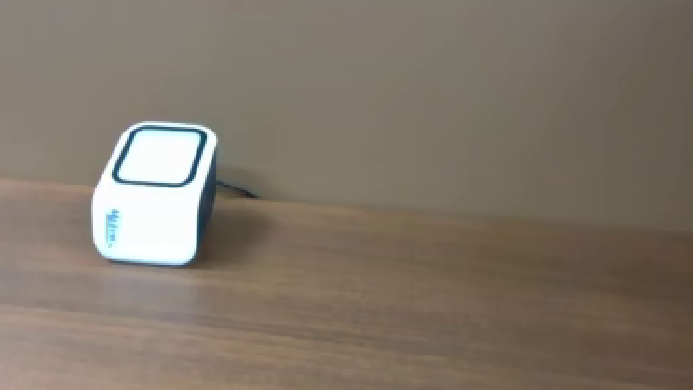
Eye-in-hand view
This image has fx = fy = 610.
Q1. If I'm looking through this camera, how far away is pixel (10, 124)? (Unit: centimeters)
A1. Around 61.4 cm

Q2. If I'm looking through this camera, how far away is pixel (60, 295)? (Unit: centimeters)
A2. Around 44.3 cm

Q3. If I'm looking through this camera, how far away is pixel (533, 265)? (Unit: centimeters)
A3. Around 54.9 cm

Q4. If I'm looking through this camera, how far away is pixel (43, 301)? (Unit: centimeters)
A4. Around 43.6 cm

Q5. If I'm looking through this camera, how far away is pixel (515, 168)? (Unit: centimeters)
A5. Around 61.2 cm

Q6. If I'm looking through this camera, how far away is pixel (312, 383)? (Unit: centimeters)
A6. Around 38.1 cm

